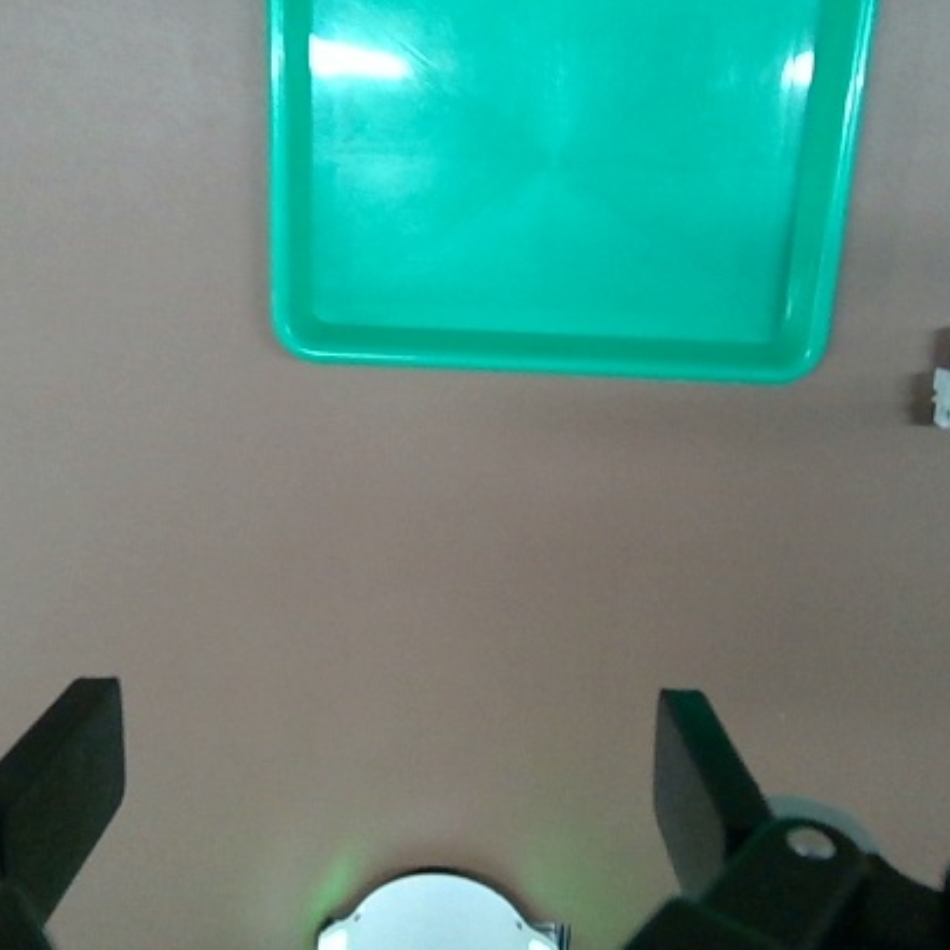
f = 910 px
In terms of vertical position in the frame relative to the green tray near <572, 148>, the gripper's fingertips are further down.
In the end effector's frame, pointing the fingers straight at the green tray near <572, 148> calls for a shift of 84 mm right and 178 mm up.
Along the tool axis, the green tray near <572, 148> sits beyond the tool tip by 397 mm.
